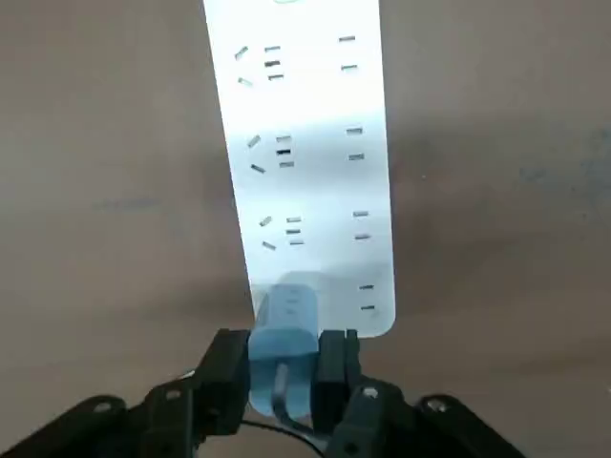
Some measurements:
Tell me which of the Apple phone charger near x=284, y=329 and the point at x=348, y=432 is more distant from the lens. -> the Apple phone charger near x=284, y=329
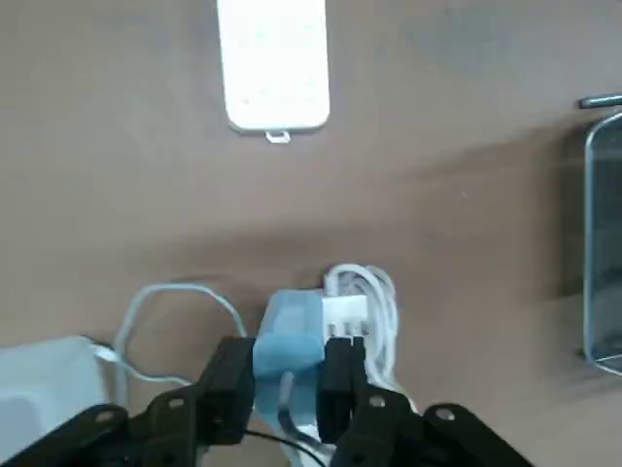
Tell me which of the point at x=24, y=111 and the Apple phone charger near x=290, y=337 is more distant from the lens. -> the point at x=24, y=111
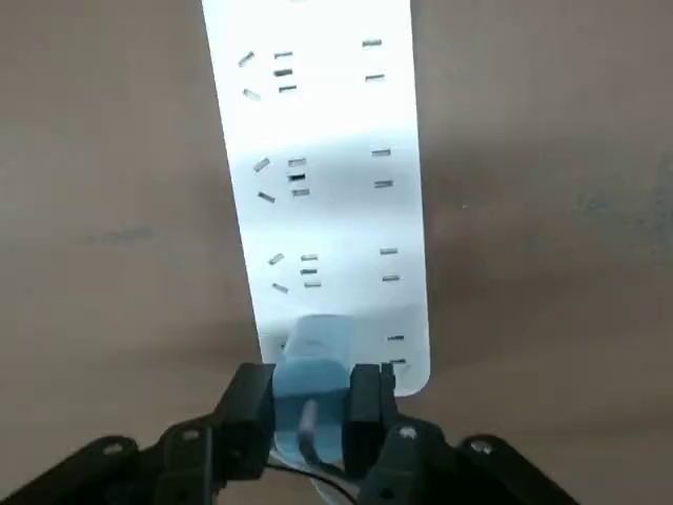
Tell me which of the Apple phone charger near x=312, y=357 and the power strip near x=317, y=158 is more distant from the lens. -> the power strip
